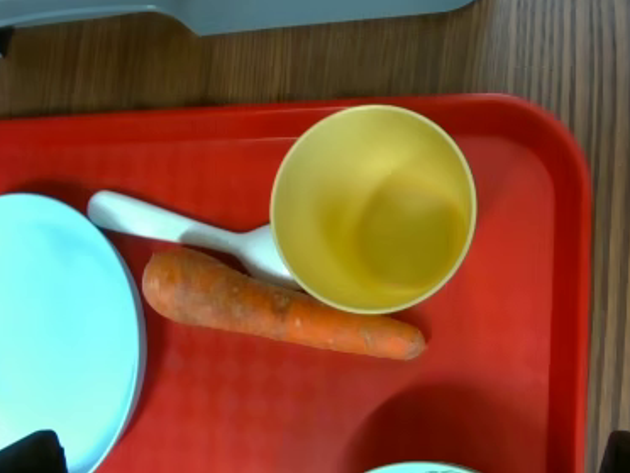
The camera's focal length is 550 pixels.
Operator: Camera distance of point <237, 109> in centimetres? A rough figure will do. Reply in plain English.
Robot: Depth: 30 centimeters.
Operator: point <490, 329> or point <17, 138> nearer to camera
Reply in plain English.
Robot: Point <490, 329> is closer to the camera.
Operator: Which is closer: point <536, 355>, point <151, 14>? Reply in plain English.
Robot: Point <536, 355> is nearer the lens.
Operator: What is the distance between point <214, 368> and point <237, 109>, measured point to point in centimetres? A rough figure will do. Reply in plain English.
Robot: About 14 centimeters, straight-line.
